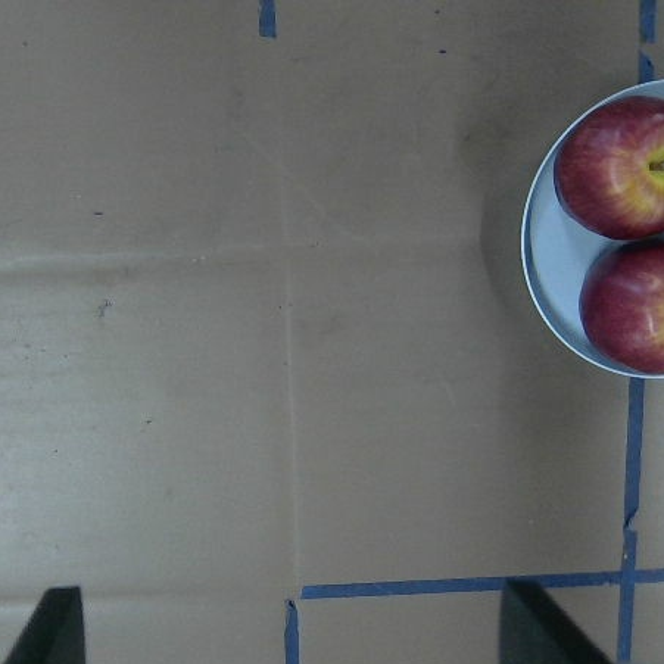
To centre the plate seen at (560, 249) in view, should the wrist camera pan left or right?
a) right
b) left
a
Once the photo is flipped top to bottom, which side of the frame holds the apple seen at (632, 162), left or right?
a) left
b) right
b
